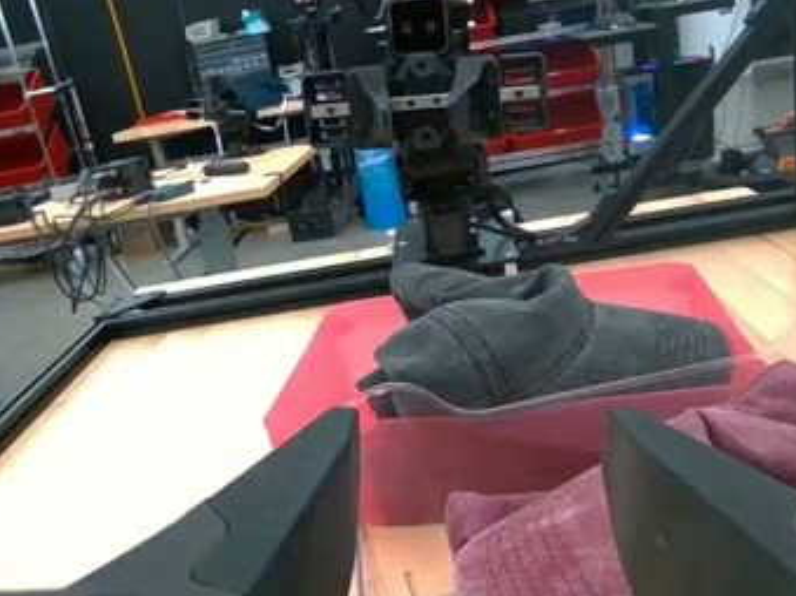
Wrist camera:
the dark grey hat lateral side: Right
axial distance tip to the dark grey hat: 0.263 m
